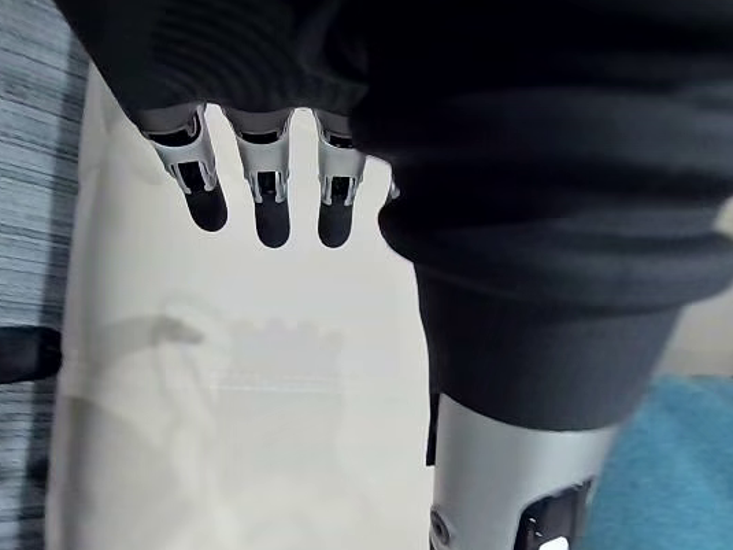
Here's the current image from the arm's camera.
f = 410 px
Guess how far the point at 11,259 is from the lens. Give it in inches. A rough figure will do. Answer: About 21in.
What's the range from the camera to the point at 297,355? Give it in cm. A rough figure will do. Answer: Approximately 31cm.
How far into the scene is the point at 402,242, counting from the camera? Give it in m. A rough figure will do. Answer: 0.06m, roughly.
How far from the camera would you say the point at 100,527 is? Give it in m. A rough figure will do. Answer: Estimated at 0.24m.
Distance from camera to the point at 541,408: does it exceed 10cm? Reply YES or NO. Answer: NO.
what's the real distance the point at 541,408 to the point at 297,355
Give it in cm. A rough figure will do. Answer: Close to 26cm.
